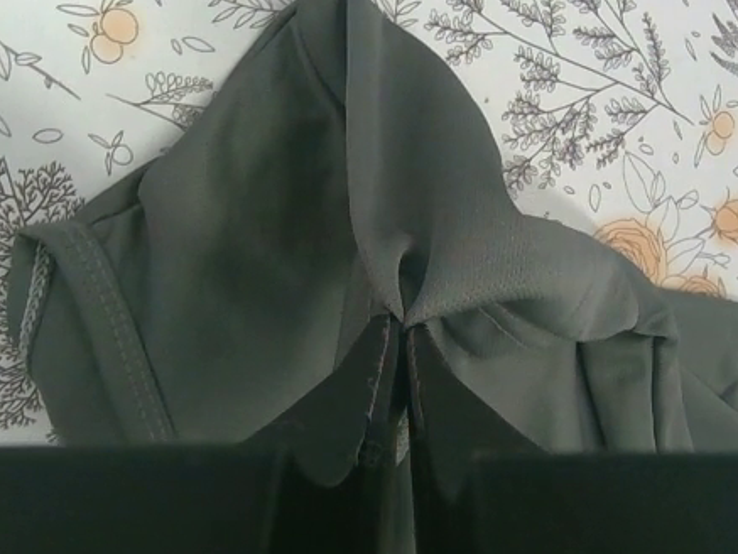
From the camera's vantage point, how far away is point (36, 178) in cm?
19.1

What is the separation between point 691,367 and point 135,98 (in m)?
0.23

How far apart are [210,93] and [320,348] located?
0.08m

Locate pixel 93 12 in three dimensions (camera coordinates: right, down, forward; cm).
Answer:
(-7.8, -7.5, 18.8)

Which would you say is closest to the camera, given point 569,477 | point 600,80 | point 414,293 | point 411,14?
point 569,477

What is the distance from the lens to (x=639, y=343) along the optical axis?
243mm

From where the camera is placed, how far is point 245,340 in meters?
0.20

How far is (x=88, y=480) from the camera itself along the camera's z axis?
1.30 inches

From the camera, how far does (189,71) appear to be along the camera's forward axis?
0.648 feet

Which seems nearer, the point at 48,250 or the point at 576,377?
the point at 48,250

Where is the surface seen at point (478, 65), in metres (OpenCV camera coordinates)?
(0.037, -0.072, 0.221)

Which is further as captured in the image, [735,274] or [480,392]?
[735,274]

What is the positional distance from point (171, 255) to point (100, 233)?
20mm

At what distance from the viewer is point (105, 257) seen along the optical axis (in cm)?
18.8

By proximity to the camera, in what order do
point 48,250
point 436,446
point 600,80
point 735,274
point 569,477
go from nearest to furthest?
point 569,477 < point 436,446 < point 48,250 < point 600,80 < point 735,274

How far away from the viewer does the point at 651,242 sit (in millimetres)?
250

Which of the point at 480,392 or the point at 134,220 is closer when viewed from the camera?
the point at 134,220

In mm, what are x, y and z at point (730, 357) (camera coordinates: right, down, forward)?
(148, 33, 263)

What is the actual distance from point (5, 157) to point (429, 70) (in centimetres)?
12.4

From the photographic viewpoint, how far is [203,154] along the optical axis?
0.19 metres

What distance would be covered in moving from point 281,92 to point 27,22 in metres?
0.07

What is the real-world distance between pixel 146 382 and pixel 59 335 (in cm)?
2.8

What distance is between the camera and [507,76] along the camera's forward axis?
224 mm
